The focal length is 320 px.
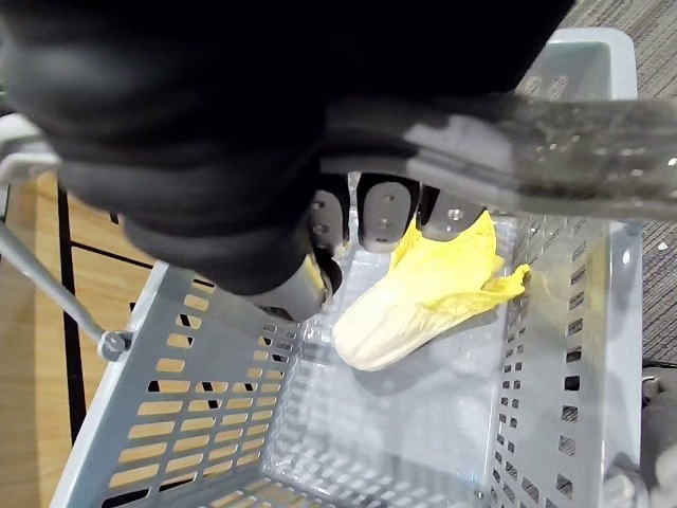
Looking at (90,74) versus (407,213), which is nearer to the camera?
(90,74)

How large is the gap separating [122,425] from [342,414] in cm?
20.1

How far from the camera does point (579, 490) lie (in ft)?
0.39

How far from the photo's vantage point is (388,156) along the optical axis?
0.208ft

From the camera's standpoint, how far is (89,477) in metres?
0.18

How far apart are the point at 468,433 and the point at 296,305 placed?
0.887 feet

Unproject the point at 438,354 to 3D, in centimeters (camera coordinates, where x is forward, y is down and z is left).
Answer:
(31.0, 8.5, -10.5)

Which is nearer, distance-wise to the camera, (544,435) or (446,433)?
(544,435)

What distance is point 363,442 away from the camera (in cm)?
31.4

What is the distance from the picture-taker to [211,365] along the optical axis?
9.74 inches

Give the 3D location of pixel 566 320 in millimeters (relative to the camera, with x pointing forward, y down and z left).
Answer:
(160, 27, -119)

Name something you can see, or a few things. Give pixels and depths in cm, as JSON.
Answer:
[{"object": "handle", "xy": [549, 127], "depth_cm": 5.6}, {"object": "cabbage", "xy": [423, 302], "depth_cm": 27.5}]

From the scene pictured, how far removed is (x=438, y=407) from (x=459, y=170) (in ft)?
0.96

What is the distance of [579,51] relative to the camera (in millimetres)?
170

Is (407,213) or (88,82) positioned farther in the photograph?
(407,213)

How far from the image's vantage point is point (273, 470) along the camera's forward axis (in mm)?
330

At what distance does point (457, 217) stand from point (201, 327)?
20.0 cm

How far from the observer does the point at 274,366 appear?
32.2cm
